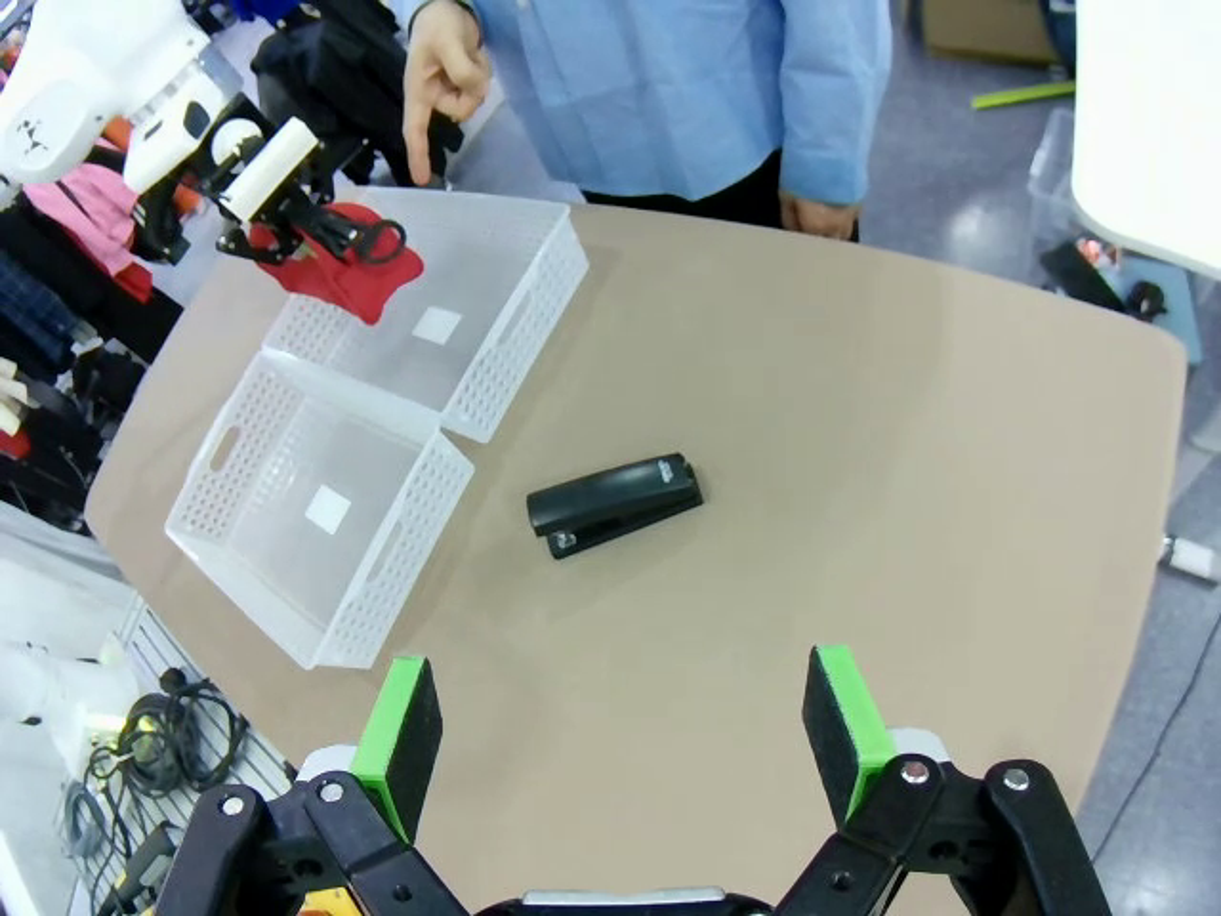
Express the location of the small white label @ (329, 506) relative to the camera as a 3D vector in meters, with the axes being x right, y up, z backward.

[-0.269, -0.032, -0.619]

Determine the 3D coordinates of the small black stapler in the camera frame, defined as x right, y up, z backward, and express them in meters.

[-0.020, -0.028, -0.464]

